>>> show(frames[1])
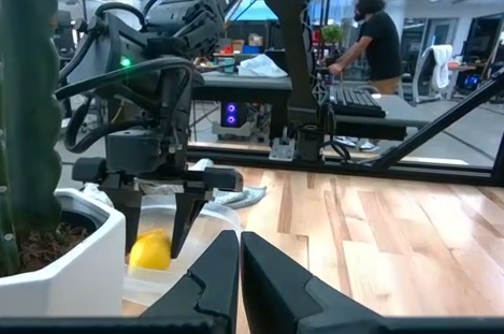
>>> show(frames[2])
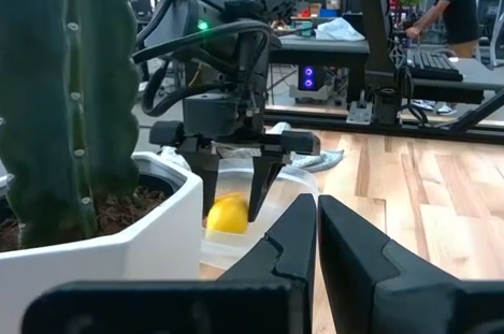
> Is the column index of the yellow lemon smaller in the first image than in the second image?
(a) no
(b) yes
b
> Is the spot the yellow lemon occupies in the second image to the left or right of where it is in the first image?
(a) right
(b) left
a
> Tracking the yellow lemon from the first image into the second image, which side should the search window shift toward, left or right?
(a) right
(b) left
a
